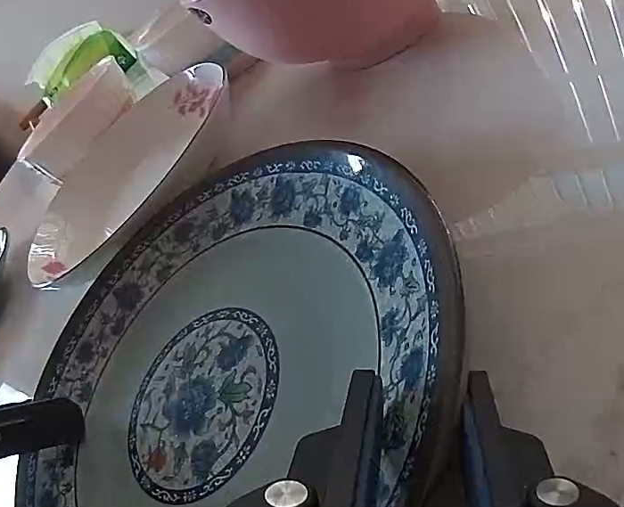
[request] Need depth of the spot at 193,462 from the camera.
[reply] It's roughly 16.0 cm from the lens.
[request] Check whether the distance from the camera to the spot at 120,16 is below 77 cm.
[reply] Nope
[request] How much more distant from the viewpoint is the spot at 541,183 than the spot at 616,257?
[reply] I'd say 2.8 cm.
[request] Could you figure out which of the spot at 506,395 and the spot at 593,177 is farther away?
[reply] The spot at 593,177 is deeper.
